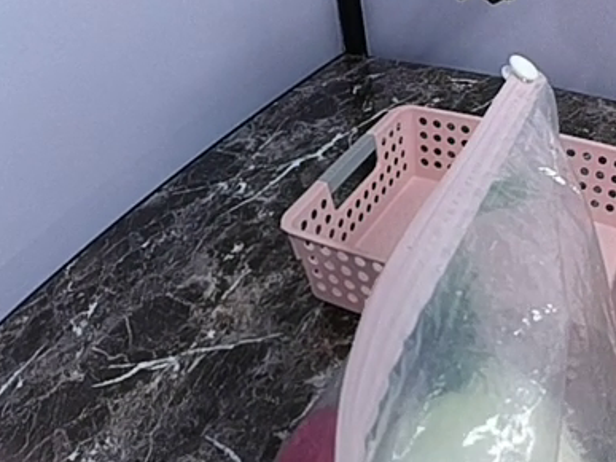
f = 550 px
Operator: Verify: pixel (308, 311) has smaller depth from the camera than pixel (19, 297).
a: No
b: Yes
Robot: b
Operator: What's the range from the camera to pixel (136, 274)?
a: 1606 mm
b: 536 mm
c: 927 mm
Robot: b
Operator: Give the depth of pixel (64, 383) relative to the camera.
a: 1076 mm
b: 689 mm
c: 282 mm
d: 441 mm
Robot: d
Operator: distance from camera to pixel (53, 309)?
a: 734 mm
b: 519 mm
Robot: b
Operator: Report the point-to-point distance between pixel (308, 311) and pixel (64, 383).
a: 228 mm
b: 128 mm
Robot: a
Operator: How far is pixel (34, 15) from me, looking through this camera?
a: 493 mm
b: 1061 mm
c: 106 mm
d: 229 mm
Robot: a
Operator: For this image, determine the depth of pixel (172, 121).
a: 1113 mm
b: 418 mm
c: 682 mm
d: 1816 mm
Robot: c
